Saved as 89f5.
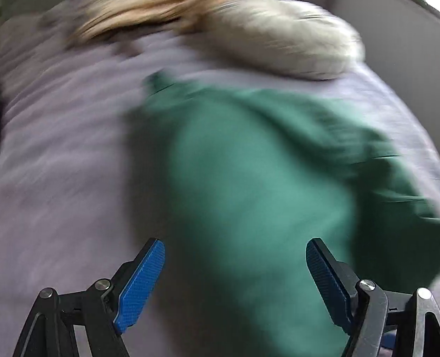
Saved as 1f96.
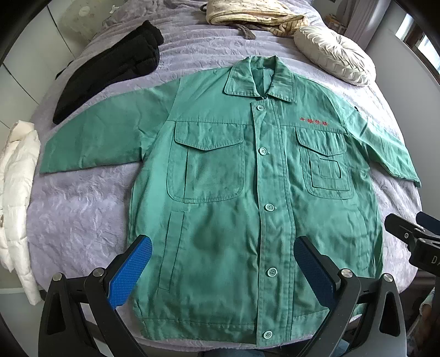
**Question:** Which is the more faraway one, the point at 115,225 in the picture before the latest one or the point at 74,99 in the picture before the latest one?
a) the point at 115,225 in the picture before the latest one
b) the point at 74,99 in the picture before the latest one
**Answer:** b) the point at 74,99 in the picture before the latest one

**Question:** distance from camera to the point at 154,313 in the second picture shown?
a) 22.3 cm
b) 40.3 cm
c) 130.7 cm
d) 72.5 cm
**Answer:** a) 22.3 cm

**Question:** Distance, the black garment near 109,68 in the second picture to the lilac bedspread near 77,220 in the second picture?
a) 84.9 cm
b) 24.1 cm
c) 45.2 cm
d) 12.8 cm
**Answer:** c) 45.2 cm

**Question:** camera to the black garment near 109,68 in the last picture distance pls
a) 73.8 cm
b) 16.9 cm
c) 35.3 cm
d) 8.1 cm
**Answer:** c) 35.3 cm

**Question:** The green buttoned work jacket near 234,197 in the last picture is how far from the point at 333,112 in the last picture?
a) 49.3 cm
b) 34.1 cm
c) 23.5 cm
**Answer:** b) 34.1 cm

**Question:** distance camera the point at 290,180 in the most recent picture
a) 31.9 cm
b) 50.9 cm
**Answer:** a) 31.9 cm

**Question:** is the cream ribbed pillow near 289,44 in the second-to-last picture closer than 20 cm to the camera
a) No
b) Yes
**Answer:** a) No

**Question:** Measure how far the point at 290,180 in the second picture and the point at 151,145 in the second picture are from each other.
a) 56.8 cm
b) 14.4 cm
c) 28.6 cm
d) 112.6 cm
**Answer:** c) 28.6 cm

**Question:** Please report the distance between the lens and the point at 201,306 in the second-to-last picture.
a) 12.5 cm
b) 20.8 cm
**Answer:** b) 20.8 cm

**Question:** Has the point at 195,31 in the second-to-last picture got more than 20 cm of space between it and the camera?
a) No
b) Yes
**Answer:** b) Yes

